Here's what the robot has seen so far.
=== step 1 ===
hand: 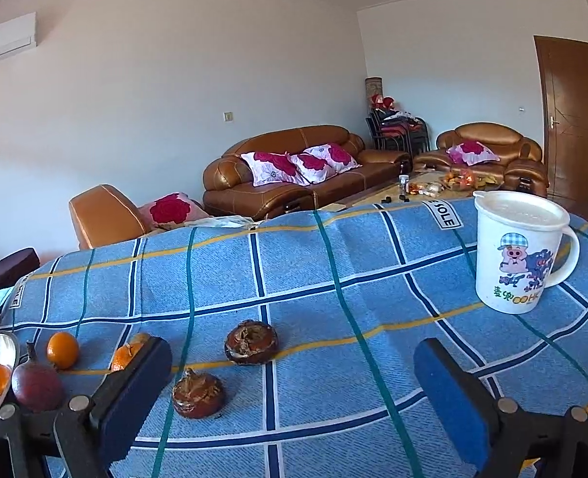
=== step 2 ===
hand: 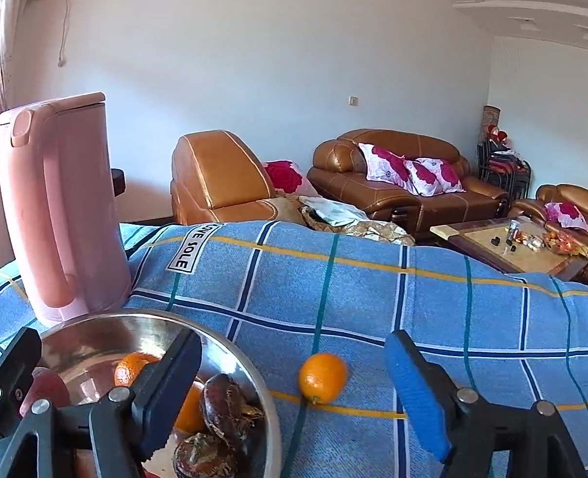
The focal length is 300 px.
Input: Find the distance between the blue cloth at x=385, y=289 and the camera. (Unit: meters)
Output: 0.29 metres
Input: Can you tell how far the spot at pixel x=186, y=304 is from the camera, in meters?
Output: 0.29 metres
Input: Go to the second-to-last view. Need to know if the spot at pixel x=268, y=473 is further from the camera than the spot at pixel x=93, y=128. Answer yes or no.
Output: No
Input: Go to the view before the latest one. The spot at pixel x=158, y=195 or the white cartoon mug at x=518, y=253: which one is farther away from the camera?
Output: The spot at pixel x=158, y=195
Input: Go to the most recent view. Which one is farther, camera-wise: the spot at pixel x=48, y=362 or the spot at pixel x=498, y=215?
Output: The spot at pixel x=498, y=215
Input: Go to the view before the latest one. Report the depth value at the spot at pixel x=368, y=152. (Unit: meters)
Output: 3.33 metres
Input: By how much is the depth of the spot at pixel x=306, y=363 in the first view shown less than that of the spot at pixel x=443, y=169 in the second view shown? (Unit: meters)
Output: 2.40 metres
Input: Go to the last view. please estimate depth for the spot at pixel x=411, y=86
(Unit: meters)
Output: 2.79 metres
